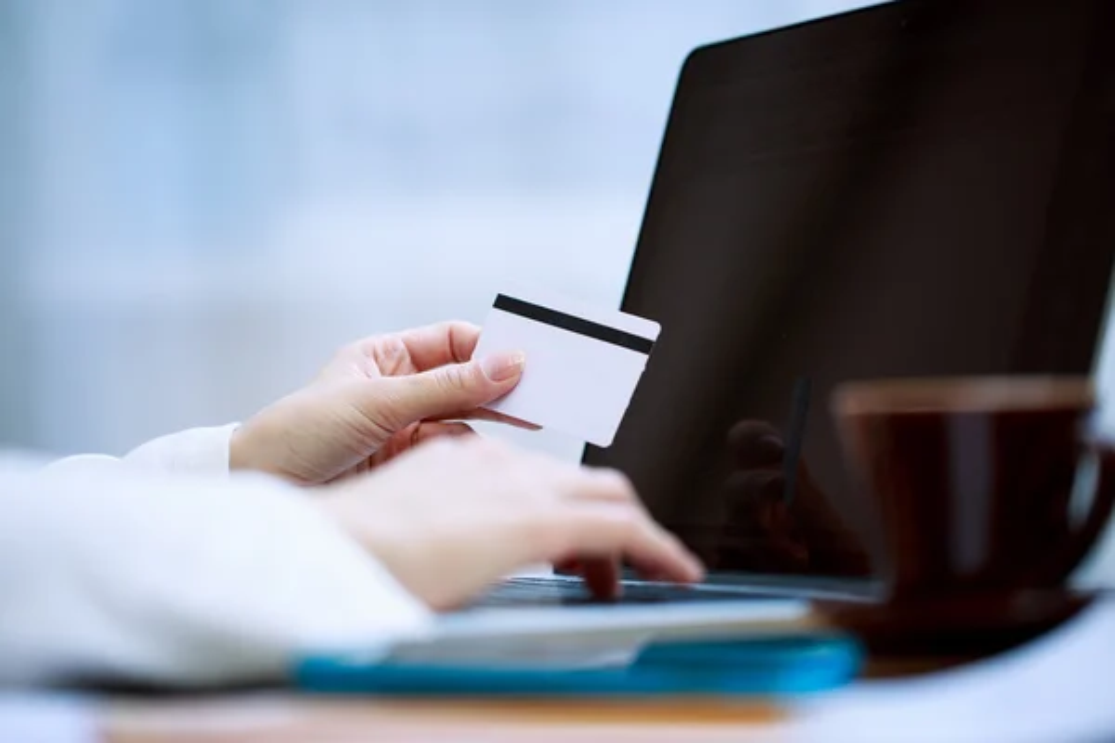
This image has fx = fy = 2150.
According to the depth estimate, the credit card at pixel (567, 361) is one hundred centimetres from the camera.
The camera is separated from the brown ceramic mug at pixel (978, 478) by sixty-three centimetres.
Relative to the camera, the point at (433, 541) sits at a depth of sixty-five centimetres.
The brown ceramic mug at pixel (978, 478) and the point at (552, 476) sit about fourteen centimetres from each other.
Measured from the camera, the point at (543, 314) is one hundred centimetres away.
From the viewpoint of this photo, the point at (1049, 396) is sixty-three centimetres away.
